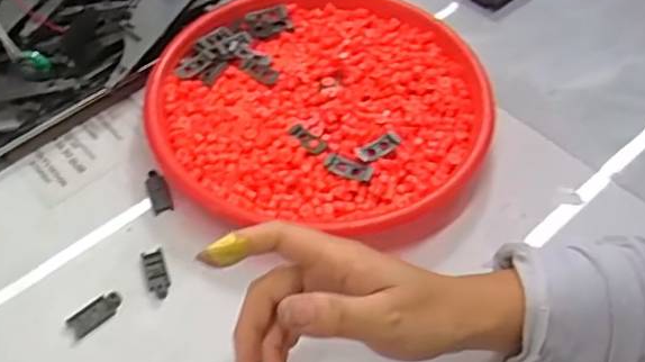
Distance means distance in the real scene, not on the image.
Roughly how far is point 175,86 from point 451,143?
0.704 ft

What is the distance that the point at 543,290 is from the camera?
0.35 m

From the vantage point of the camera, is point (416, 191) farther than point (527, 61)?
No

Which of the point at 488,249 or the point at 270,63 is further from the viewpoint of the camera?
the point at 270,63

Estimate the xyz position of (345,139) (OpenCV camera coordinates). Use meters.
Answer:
(0.017, -0.030, 0.482)

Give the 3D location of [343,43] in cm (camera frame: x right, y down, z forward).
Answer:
(1.7, -11.5, 54.7)

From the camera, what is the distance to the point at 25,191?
1.515 feet

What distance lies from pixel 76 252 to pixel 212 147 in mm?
118

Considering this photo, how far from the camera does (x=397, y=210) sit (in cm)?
43.5

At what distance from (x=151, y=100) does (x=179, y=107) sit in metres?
0.02

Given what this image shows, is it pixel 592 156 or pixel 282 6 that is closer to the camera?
pixel 592 156

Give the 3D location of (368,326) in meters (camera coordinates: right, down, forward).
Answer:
(0.021, 0.066, 0.298)

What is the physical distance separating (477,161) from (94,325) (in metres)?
0.27

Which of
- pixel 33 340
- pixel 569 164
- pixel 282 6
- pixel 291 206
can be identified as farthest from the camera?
pixel 282 6

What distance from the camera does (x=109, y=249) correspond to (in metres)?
0.43

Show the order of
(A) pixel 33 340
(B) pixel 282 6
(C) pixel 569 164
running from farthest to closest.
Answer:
(B) pixel 282 6, (C) pixel 569 164, (A) pixel 33 340

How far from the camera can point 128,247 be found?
17.17 inches

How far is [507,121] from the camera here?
1.701ft

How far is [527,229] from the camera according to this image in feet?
1.54

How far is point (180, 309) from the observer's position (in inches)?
16.16

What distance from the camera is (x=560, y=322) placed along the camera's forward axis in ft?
1.14

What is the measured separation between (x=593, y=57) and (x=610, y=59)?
0.02 meters

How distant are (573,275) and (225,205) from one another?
0.700 feet
